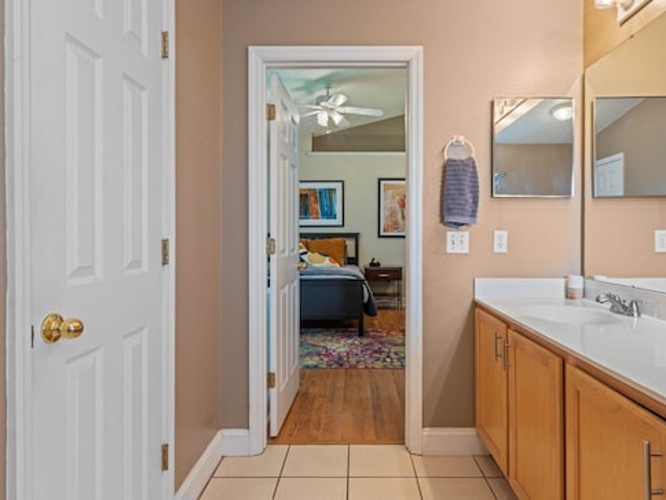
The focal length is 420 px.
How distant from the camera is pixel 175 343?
5.62 ft

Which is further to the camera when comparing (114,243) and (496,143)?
(496,143)

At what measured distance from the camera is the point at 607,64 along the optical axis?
1947mm

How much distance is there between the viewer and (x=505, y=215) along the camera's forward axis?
2206 millimetres

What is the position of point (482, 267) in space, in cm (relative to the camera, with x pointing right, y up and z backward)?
(80, -9, -221)

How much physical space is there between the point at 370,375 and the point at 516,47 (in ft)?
8.54

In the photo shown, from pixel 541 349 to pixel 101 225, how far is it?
1442mm

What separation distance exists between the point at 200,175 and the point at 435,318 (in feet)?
4.57

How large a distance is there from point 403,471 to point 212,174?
5.78ft

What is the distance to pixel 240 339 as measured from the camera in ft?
7.55

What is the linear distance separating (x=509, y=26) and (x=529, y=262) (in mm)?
1255

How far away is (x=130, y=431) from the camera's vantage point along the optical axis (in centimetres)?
137

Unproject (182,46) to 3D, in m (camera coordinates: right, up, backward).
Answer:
(-0.62, 0.85, -1.76)

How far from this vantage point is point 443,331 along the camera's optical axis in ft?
7.33

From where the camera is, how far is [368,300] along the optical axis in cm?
497

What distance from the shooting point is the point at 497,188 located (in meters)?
2.19

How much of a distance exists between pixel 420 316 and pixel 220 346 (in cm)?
108

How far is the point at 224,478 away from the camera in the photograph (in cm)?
208

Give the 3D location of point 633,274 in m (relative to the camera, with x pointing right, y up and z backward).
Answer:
(1.35, -0.11, -1.82)

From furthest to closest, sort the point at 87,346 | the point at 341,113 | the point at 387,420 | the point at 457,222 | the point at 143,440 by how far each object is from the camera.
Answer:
the point at 341,113
the point at 387,420
the point at 457,222
the point at 143,440
the point at 87,346

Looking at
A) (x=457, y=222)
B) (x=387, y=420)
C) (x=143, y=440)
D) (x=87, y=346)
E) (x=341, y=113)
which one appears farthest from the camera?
(x=341, y=113)

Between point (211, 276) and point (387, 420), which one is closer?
point (211, 276)

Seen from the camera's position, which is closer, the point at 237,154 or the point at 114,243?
the point at 114,243
